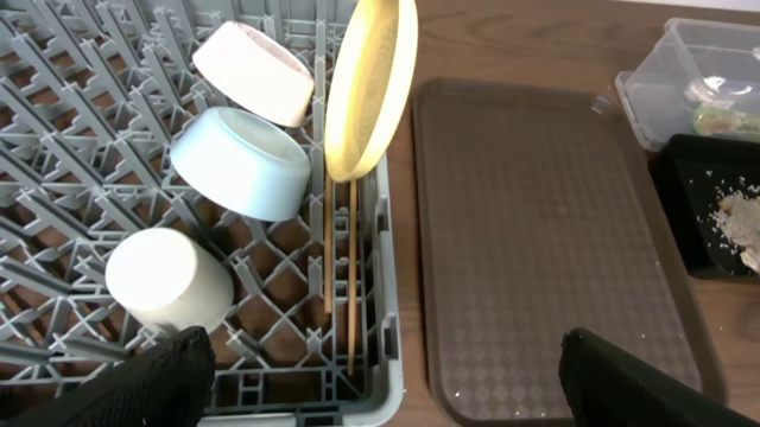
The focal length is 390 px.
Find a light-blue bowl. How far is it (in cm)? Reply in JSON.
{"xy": [244, 163], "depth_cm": 29.1}
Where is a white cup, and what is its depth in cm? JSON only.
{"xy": [166, 281], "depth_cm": 25.6}
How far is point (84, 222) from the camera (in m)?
0.364
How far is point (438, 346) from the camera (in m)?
0.364
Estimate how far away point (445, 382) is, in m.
0.352
